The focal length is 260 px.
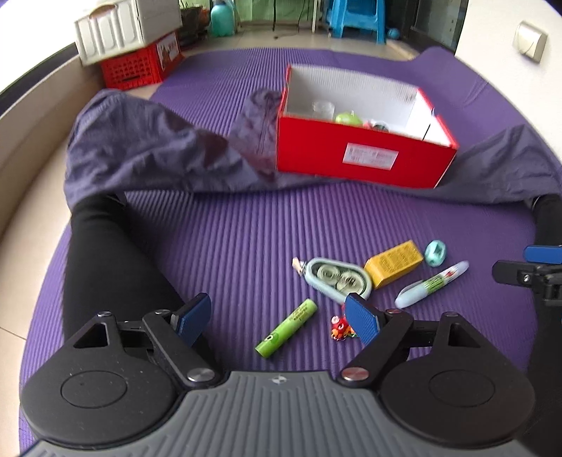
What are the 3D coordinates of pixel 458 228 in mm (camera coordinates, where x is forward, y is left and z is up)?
(359, -297, 8)

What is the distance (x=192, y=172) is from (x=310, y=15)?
1.64 m

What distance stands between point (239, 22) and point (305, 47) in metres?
0.73

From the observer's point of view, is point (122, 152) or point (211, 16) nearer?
point (122, 152)

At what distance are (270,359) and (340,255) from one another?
156mm

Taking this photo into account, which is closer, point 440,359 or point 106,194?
point 440,359

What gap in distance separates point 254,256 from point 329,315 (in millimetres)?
118

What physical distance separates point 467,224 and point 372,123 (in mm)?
293

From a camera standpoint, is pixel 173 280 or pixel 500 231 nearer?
pixel 173 280

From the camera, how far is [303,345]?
0.26 metres

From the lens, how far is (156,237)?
0.34 metres

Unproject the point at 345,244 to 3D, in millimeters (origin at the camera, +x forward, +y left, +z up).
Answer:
(340, -89, -15)

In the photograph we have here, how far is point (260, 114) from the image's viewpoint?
19.80 inches

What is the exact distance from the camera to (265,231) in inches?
13.84

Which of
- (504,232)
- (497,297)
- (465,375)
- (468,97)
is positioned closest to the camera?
(465,375)

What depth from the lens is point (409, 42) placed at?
1.11 metres

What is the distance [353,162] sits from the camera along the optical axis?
0.38 m

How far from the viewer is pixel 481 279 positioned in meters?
0.30

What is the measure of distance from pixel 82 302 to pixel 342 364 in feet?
0.87

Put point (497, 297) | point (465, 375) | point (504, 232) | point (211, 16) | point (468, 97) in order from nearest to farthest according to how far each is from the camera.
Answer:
point (465, 375) < point (497, 297) < point (504, 232) < point (468, 97) < point (211, 16)

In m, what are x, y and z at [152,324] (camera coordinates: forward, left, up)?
(0.084, 0.045, -0.033)

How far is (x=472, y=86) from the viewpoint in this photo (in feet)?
2.00

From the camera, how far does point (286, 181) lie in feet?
1.28
